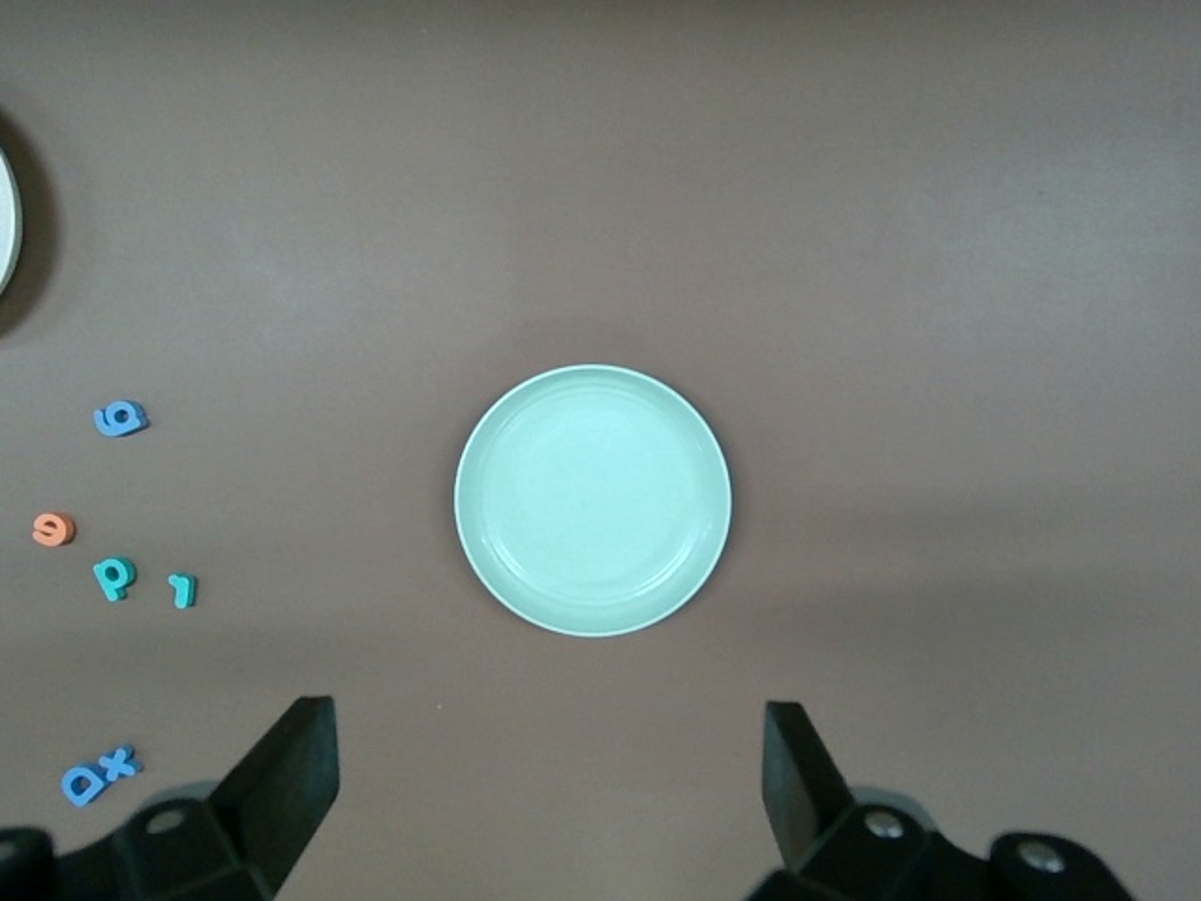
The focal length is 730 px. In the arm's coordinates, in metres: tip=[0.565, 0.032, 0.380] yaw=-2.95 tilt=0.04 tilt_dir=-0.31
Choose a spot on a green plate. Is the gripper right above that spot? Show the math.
Green plate: pixel (593, 502)
Where the gripper would land: (605, 485)
Error right in the picture ≈ -0.009 m
Error up in the picture ≈ -0.013 m
Picture right, in the arm's axes = (cos(yaw), sin(yaw)) = (cos(-2.95), sin(-2.95)) = (-0.982, -0.190)
Picture up, in the arm's axes = (-sin(yaw), cos(yaw)) = (0.190, -0.982)
Move = error right × picture right + error up × picture up = -0.009 × (-0.982, -0.190) + (-0.013) × (0.190, -0.982) = (0.006, 0.014) m
Target = tip + move = (0.565, 0.032) + (0.006, 0.014) = (0.571, 0.046) m
Distance to move = √(0.006² + 0.014²) = 0.015 m
Lined up (within 0.02 m)? 0.015 < 0.02, so yes
